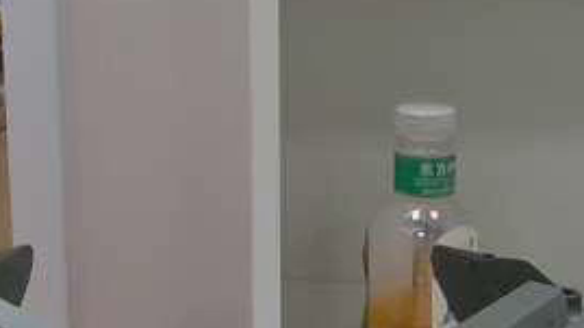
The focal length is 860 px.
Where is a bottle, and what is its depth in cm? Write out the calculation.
Position in the image: (407, 305)
Edges: (374, 219), (463, 219)
Size in the image = 463 - 374 = 89 px
Physical size ≈ 5.7 cm
Depth = focal length · physical size / size in the image = 860 · 5.7 / 89 = 55.1 cm
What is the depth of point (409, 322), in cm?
55.2
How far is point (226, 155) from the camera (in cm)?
80.3
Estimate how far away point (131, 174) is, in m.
0.819
